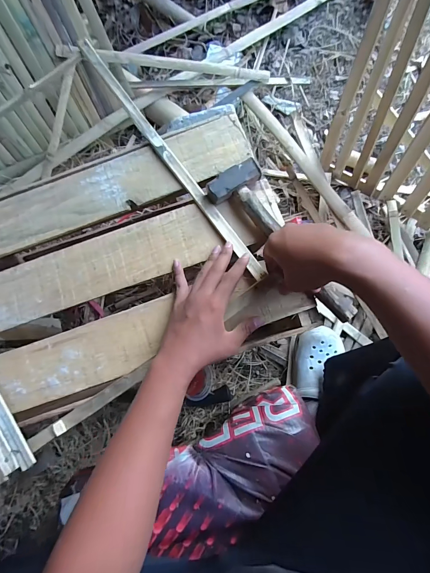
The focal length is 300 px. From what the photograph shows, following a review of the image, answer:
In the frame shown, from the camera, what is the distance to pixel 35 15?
66.7 centimetres

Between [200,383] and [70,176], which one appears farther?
[200,383]

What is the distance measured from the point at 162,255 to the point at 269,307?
18.0 centimetres

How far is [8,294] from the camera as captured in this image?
0.469 meters

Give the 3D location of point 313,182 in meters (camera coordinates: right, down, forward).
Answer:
(0.248, -0.261, 0.754)

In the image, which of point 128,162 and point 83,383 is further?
point 128,162

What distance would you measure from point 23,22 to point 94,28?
14.8 cm

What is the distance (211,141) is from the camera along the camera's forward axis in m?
0.481

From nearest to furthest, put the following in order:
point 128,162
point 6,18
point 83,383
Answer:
point 83,383
point 128,162
point 6,18

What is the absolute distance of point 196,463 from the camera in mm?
485

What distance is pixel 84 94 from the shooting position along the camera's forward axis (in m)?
0.796

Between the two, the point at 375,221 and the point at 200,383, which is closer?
the point at 200,383

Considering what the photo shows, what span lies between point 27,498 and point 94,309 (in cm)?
46.2

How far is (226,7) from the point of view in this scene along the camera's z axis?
89.8 cm

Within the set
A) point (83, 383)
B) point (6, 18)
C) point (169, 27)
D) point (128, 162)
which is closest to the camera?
point (83, 383)

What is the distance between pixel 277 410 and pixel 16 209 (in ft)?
1.817

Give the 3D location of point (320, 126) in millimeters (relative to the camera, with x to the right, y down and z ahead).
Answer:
(298, -452, 845)

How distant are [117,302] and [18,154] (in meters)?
0.510

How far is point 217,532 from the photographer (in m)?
0.462

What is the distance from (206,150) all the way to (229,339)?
0.986ft

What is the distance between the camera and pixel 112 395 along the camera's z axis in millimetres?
421

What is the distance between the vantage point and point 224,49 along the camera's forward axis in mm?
871

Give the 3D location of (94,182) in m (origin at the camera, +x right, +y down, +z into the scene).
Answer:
(-0.194, -0.168, 0.483)
